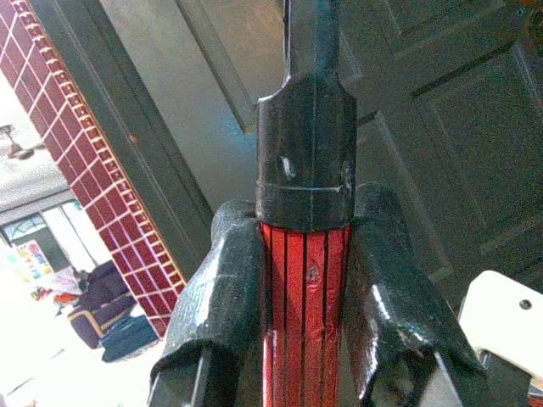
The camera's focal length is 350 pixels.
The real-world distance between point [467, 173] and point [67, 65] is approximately 0.788 m.
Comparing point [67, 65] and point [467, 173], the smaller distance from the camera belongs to point [67, 65].
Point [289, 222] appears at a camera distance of 0.074 m.
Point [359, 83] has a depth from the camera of 0.684 m.
